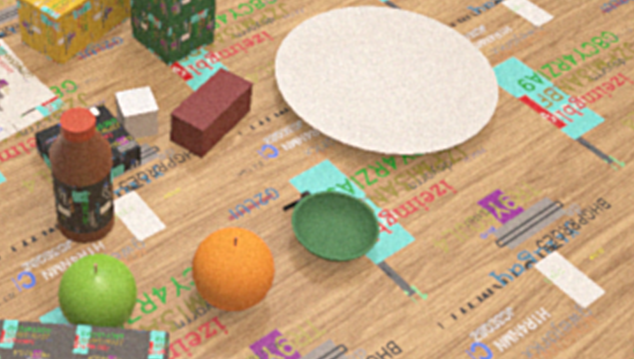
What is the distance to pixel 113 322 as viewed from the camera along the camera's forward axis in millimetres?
776

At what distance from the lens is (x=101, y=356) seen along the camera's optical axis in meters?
0.752

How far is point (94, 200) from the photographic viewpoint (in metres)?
0.828

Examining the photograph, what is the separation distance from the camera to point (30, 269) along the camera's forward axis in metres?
0.840

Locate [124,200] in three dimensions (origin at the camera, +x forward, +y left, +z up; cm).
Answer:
(90.7, 18.7, -2.2)

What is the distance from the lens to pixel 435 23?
111.5cm

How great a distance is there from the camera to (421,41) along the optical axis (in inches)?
43.53

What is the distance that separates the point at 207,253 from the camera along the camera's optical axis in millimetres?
803

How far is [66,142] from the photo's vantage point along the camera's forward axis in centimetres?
78.9

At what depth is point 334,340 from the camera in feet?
2.741
